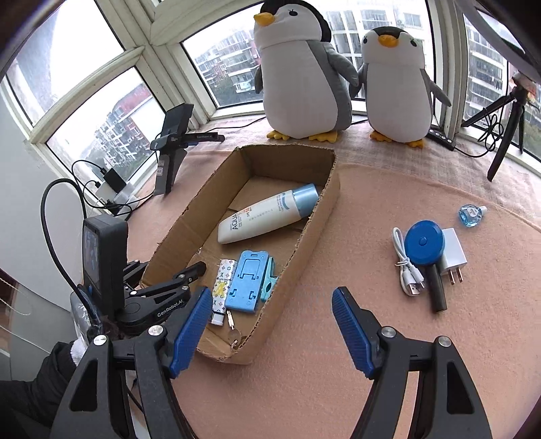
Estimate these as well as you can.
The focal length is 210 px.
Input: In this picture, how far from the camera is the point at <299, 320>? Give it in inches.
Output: 8.1 inches
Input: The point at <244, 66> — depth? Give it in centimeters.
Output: 41.9 centimeters
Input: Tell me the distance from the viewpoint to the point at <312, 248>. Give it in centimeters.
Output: 23.2 centimeters
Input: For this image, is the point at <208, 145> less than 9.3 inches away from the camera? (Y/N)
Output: N
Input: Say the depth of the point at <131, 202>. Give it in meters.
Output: 0.438 meters
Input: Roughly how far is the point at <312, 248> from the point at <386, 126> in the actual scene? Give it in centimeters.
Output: 25.2 centimeters
